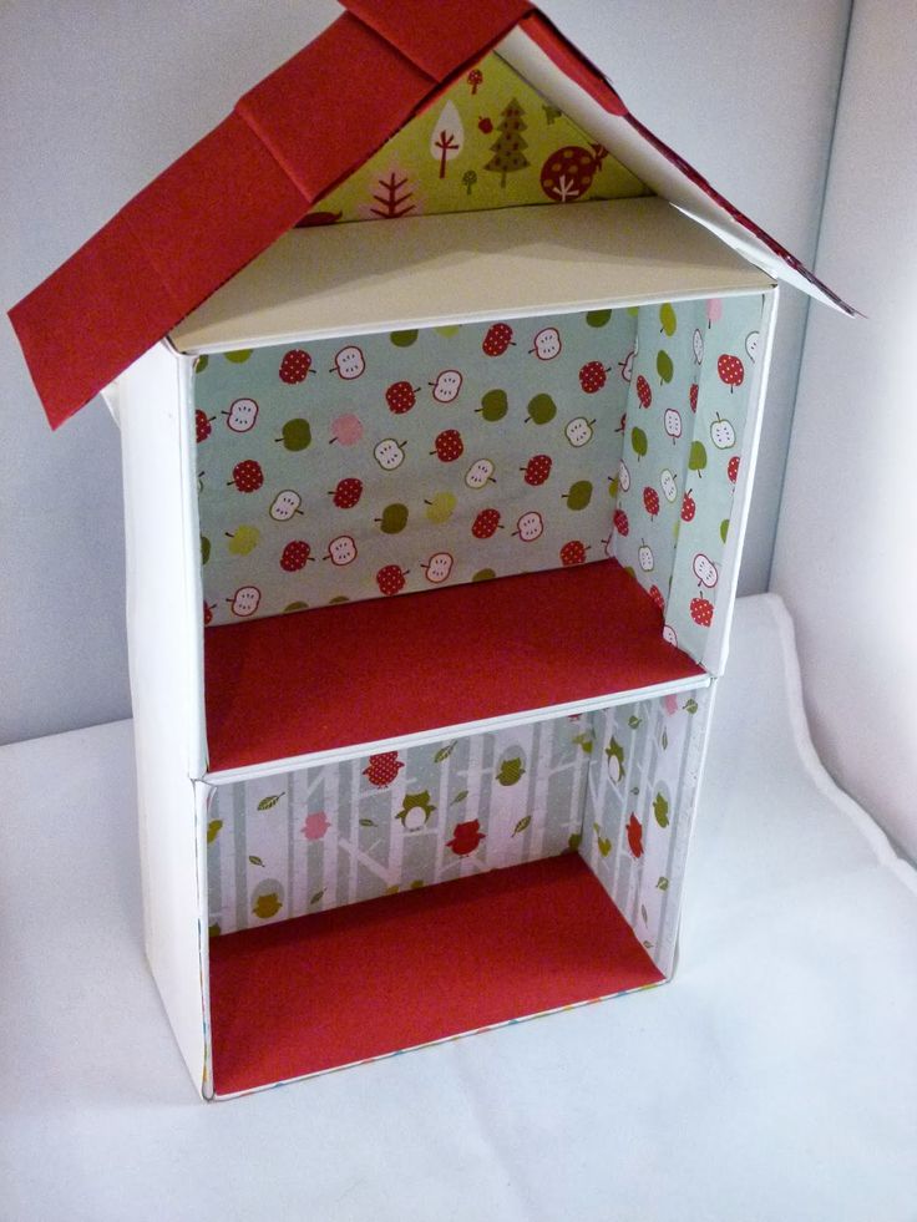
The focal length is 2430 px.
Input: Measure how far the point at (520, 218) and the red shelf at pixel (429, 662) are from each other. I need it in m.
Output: roughly 0.18 meters
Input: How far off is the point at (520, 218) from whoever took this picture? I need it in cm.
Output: roughly 88 centimeters
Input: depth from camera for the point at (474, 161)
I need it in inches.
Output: roughly 35 inches
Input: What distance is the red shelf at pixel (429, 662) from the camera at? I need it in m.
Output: roughly 0.95 meters
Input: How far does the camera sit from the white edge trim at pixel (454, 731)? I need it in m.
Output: roughly 0.91 meters
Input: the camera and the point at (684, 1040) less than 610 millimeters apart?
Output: no
